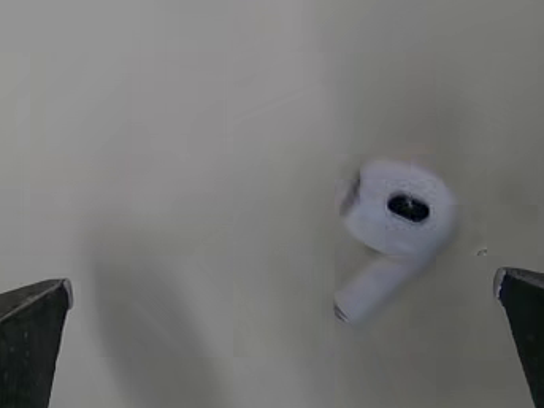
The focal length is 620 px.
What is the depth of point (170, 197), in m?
0.11
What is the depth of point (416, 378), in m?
0.11
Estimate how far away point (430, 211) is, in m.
0.10
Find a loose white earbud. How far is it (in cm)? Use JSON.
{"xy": [392, 230], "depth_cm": 10.1}
